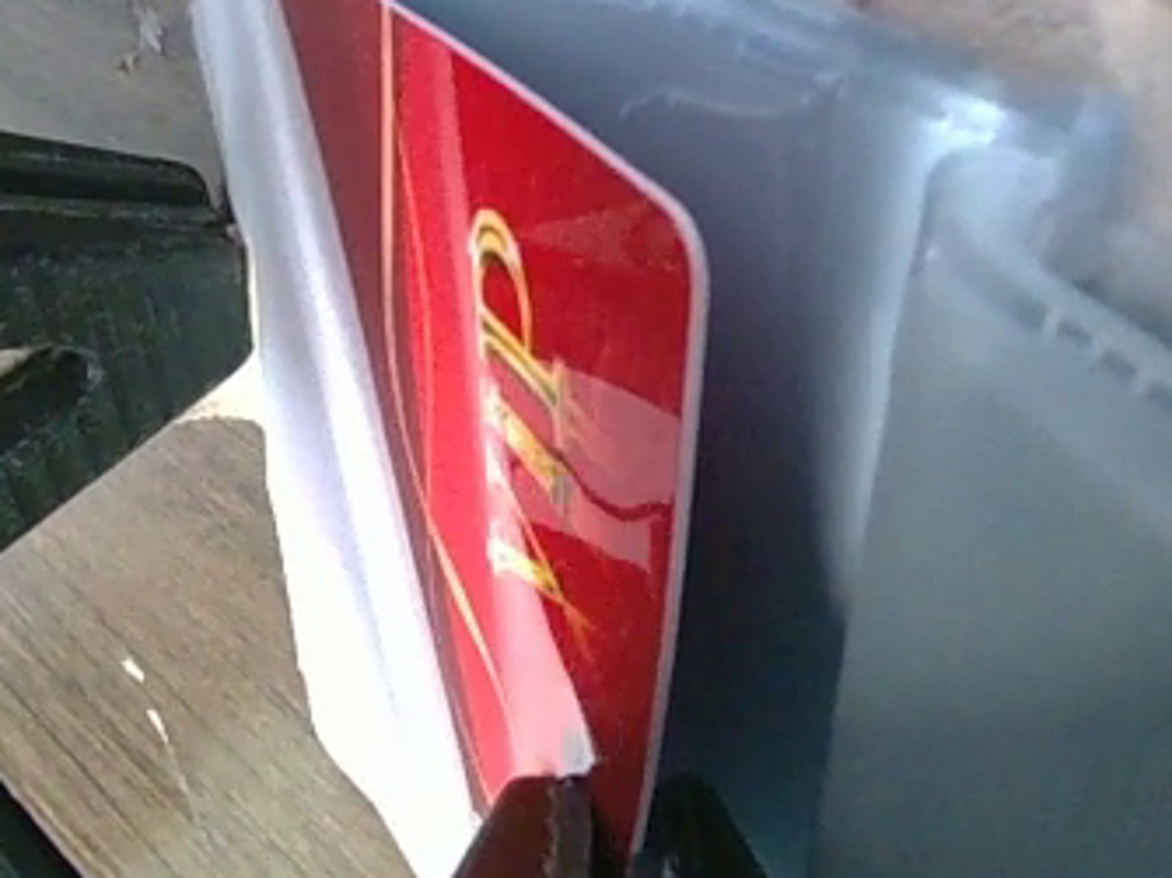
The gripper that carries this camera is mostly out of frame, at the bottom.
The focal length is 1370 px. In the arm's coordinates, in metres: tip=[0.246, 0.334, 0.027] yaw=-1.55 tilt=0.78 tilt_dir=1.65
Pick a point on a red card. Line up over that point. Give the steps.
Red card: pixel (526, 278)
Spot straight below the gripper: (607, 856)
Offset right in the image ≈ -0.011 m
Offset up in the image ≈ 0.039 m
Image right, in the arm's axes = (cos(yaw), sin(yaw)) = (cos(-1.55), sin(-1.55)) = (0.021, -1.000)
Image up, in the arm's axes = (-sin(yaw), cos(yaw)) = (1.000, 0.021)
Move = offset right × image right + offset up × image up = -0.011 × (0.021, -1.000) + 0.039 × (1.000, 0.021) = (0.039, 0.012) m
Goal = tip + move = (0.246, 0.334) + (0.039, 0.012) = (0.285, 0.346) m
Length of the move = √(0.039² + 0.012²) = 0.041 m
Lined up already (within 0.02 m)? 0.041 ≥ 0.02, so no
